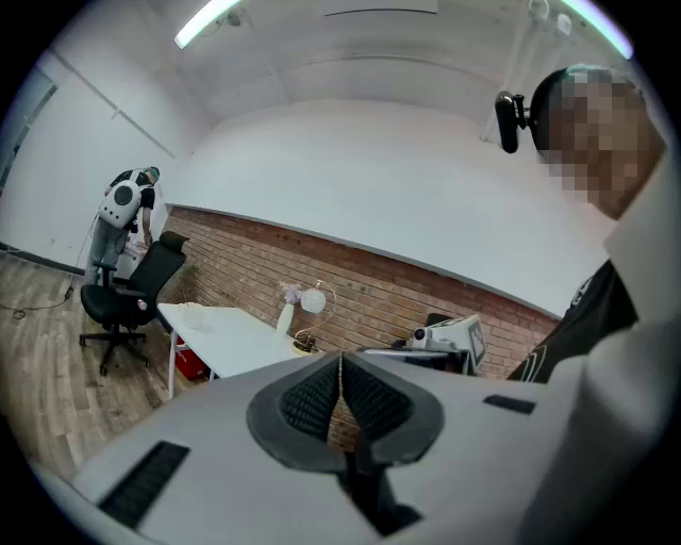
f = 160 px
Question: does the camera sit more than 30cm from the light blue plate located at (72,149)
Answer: can't see any light blue plate

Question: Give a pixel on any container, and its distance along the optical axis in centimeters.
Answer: (193,312), 55cm

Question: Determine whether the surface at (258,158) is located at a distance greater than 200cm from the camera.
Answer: no

